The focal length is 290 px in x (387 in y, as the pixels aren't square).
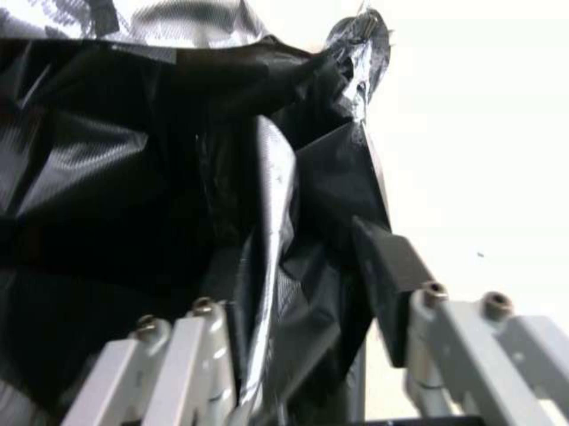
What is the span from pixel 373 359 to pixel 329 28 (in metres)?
0.223

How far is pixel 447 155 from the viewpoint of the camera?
0.239 metres

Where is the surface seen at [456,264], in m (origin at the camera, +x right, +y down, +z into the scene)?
(0.140, 0.031, 0.234)

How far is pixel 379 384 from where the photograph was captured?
9.32 inches

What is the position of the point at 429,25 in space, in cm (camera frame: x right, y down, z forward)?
(12.5, -12.2, 24.8)

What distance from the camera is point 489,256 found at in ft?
0.748

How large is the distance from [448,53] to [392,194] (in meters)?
0.101

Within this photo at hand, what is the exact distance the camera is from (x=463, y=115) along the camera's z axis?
237 mm

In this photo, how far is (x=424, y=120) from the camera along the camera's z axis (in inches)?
9.62

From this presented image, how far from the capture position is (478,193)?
0.761 feet

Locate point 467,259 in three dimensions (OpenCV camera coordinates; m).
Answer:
(0.148, 0.028, 0.232)

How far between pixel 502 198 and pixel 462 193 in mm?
29

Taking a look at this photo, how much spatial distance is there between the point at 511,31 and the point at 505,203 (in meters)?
0.106

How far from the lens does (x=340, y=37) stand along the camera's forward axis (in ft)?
0.589

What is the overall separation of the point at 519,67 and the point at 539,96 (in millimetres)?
23

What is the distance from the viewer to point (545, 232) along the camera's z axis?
21.9 centimetres

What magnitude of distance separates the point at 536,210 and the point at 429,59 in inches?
4.85

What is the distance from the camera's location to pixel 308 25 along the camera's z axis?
0.273m
